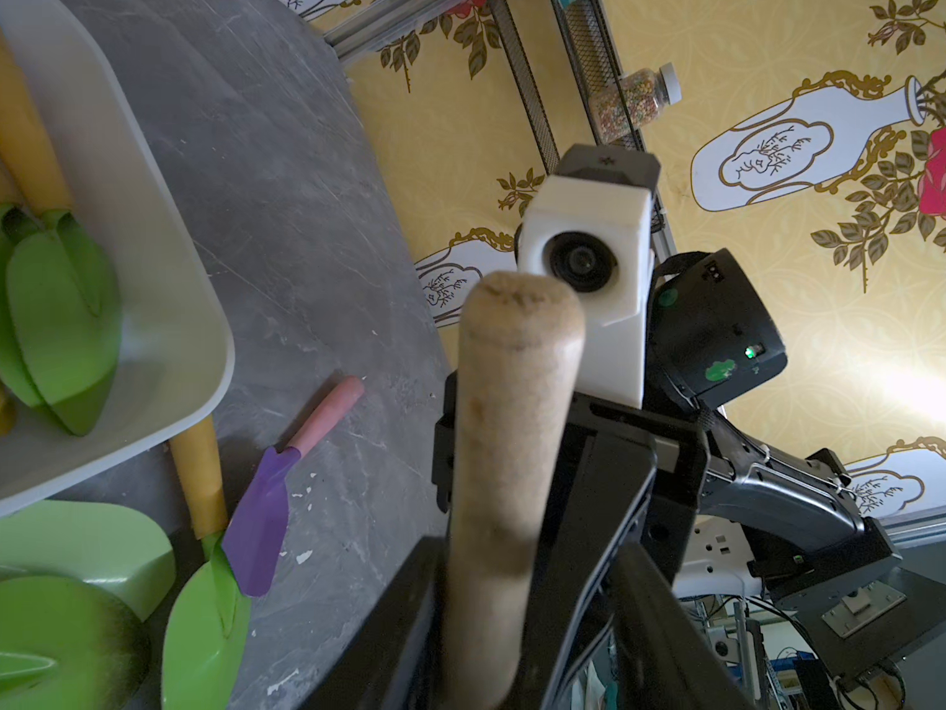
[INFO] the purple shovel near column 255, row 532 along-axis distance ahead of gripper: 13.4 centimeters.
[INFO] remaining fingertip advance to the white storage box near column 177, row 339: 16.8 centimeters.
[INFO] the white storage box near column 177, row 339 lateral position vs fingertips: 21.6 centimeters left.
[INFO] the purple shovel near column 255, row 532 side relative to gripper (left/right): Left.
